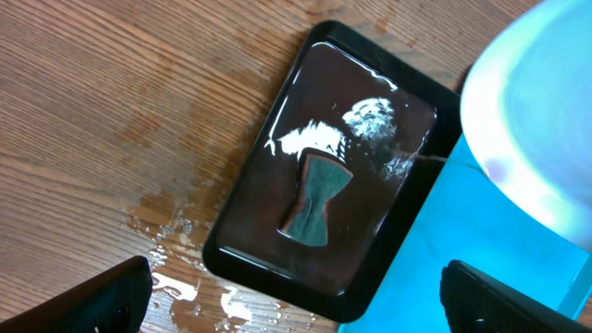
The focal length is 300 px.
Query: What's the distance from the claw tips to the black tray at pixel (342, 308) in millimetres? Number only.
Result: 281
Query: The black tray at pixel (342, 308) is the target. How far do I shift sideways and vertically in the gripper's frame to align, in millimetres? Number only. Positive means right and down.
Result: (52, 222)
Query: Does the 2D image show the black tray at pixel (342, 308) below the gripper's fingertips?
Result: yes
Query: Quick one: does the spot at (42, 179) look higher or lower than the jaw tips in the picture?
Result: higher
